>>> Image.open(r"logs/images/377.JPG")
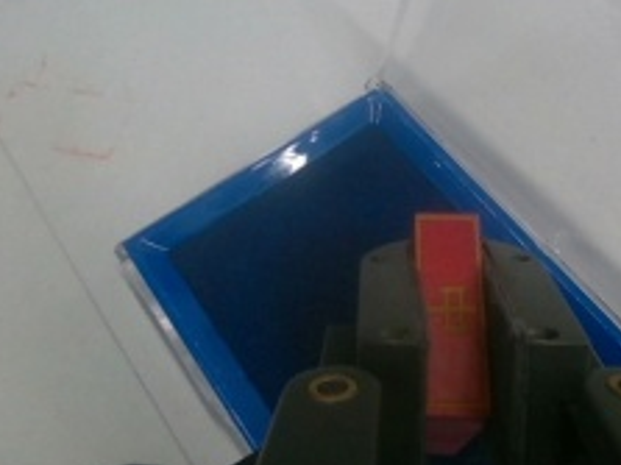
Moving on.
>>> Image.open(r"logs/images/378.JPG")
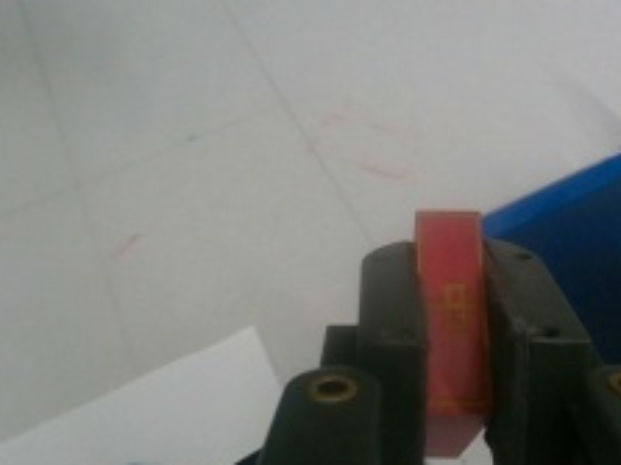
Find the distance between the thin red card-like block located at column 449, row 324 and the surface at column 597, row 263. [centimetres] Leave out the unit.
11.9
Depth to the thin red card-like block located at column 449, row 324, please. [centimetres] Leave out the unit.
8.8
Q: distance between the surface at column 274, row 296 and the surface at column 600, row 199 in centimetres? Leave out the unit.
11.8
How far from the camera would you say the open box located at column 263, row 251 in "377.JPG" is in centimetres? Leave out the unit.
15.4
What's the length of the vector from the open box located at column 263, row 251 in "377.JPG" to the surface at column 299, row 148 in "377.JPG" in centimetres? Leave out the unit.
3.1
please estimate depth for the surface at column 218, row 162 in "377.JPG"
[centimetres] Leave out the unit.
18.8
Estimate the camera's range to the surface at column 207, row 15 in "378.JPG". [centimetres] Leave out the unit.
31.7
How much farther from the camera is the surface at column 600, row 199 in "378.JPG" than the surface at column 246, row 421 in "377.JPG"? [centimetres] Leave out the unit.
6.2
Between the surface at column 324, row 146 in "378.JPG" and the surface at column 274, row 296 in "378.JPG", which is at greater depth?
surface at column 324, row 146 in "378.JPG"
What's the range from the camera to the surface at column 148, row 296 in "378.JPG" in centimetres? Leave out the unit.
22.5
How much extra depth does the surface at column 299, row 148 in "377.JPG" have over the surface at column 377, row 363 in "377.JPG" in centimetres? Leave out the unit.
9.2
